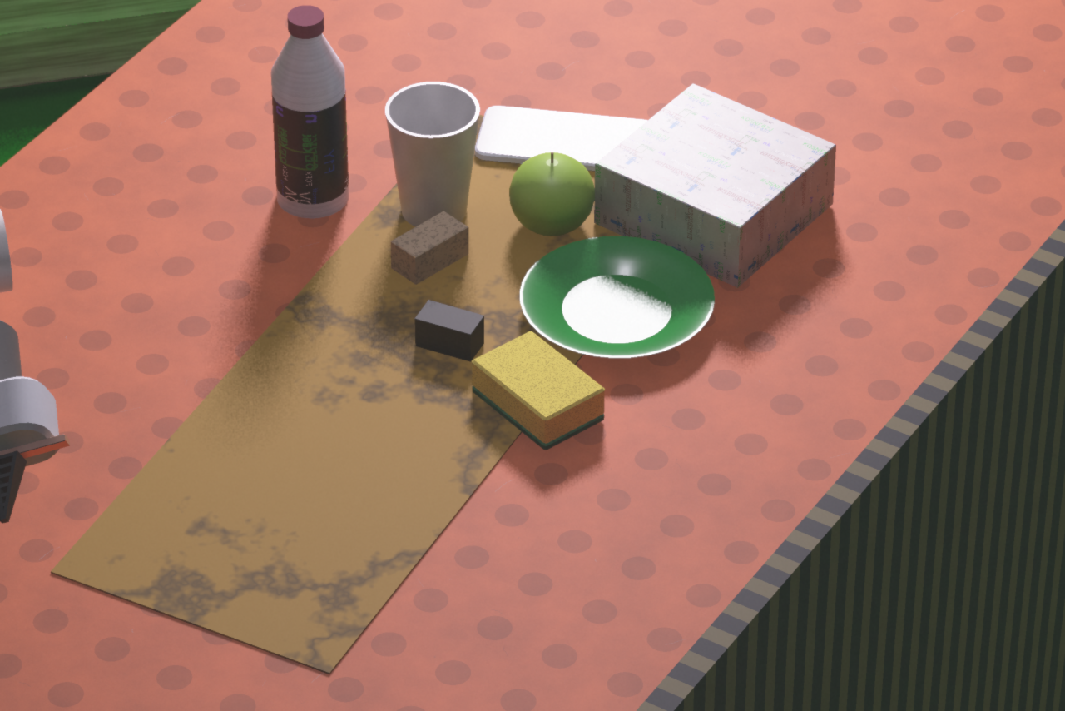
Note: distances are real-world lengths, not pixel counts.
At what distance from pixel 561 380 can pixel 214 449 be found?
27.9 centimetres

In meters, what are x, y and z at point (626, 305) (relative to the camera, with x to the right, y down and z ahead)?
(0.078, -0.041, 3.476)

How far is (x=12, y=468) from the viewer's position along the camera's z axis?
116.99 inches

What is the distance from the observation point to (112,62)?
5110 millimetres

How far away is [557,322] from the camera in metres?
3.45

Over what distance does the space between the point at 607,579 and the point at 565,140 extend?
54.9 cm

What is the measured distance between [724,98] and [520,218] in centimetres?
21.2

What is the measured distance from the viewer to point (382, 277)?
351.0 centimetres

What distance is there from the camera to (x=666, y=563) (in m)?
3.24

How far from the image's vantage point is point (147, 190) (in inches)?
141.94

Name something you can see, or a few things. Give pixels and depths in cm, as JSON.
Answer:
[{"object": "box", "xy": [429, 247], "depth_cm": 349.3}, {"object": "sponge", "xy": [537, 390], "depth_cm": 334.5}]

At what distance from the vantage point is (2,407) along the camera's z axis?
2.97 metres

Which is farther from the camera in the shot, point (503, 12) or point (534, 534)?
point (503, 12)

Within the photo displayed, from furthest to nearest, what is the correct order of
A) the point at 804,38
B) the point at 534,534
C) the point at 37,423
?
the point at 804,38
the point at 534,534
the point at 37,423

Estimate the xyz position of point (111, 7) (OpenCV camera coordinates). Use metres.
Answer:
(-0.498, -0.411, 5.005)

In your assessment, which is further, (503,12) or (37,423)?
(503,12)

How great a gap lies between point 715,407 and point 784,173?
24.1 cm

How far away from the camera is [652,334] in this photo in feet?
11.31
